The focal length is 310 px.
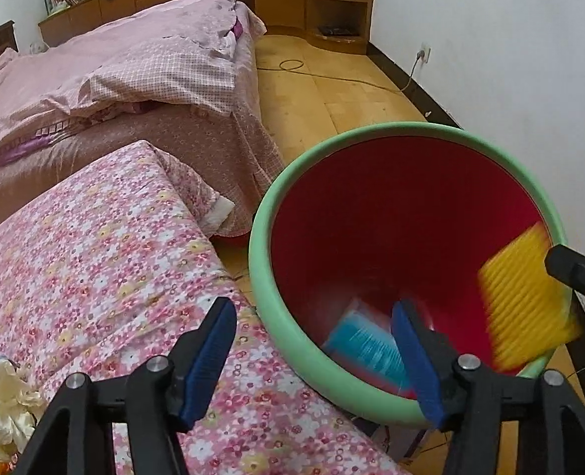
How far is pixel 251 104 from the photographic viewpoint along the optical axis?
686mm

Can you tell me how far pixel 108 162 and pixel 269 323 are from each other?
0.840ft

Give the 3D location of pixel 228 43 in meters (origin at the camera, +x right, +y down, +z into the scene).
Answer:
(-0.191, -0.539, 0.724)

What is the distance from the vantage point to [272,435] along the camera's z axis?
129mm

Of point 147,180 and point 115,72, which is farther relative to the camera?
point 115,72

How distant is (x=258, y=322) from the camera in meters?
0.174

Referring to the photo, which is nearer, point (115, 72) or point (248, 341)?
point (248, 341)

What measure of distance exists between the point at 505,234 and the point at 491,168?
0.217 ft

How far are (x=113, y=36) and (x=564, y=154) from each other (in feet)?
6.062

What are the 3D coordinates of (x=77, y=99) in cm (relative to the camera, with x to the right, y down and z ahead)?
(-49.4, -30.1, 51.1)

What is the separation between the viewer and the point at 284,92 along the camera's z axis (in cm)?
155.3

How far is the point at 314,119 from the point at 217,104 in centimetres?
87.9

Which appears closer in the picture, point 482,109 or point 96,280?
point 96,280

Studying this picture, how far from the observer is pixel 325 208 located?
0.901 ft

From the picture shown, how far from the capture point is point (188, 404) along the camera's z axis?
0.222 feet

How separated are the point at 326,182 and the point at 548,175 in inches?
34.13

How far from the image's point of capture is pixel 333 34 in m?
2.010

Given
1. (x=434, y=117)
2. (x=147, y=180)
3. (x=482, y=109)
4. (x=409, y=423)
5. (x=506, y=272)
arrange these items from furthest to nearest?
(x=434, y=117)
(x=482, y=109)
(x=147, y=180)
(x=506, y=272)
(x=409, y=423)

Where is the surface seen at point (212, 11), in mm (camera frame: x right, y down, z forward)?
(-361, -938, 996)

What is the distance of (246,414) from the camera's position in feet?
0.448

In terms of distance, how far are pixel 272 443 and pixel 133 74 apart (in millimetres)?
643

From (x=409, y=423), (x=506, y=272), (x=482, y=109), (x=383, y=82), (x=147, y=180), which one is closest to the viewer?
(x=409, y=423)

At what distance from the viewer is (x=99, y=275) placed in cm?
19.3
